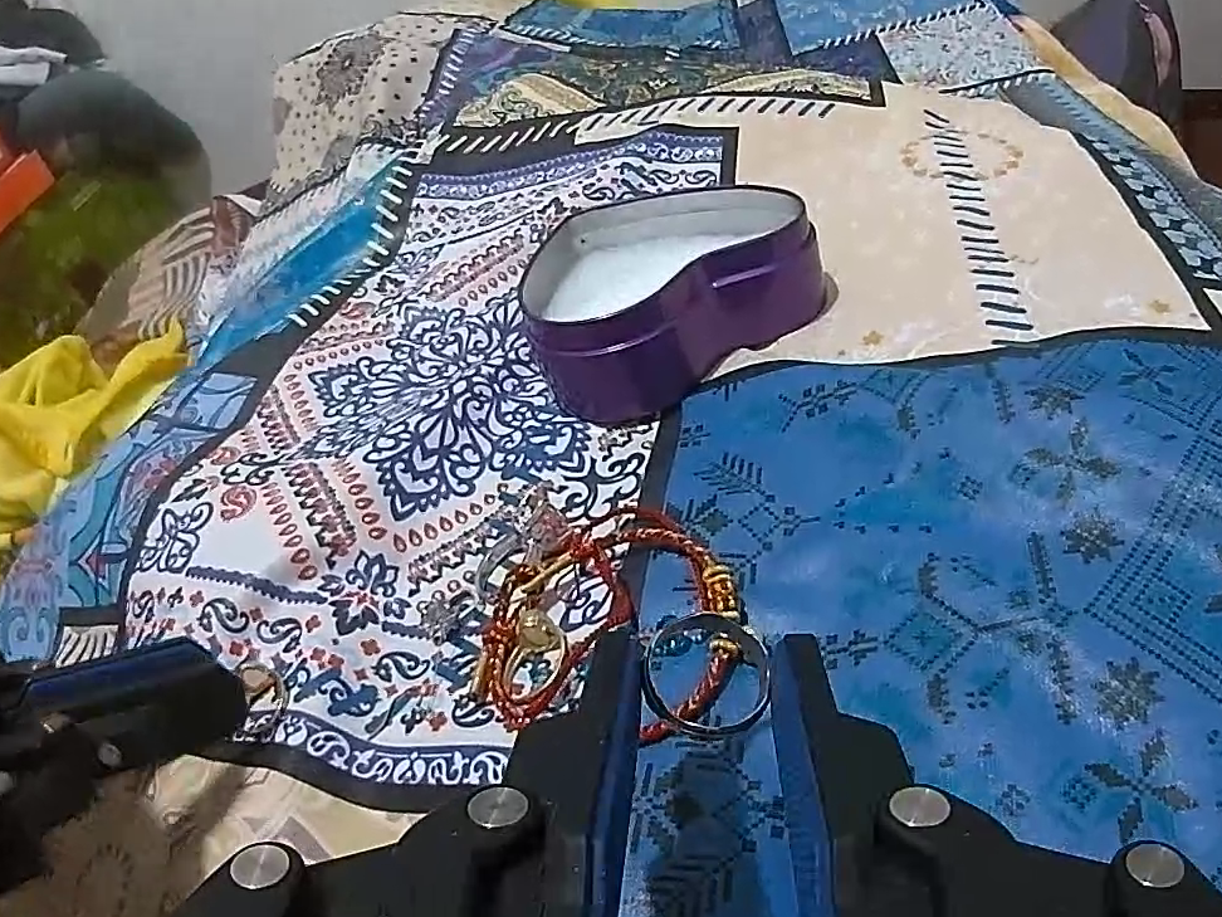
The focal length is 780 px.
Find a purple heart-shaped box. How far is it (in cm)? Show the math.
Pixel: (728, 292)
Endpoints: (533, 349), (814, 231)
Apparent span = sqrt((814 - 533)^2 + (349 - 231)^2) = 305 px
Real span: about 9.5 cm
Depth = focal length * real span / apparent span = 780 * 9.5 / 305 = 24.3 cm
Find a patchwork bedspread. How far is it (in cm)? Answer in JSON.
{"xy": [1105, 513], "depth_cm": 15.2}
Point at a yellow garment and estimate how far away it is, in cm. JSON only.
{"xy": [50, 411], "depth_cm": 51.9}
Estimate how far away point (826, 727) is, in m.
0.09
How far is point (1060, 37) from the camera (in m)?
1.22
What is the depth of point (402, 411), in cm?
24.8
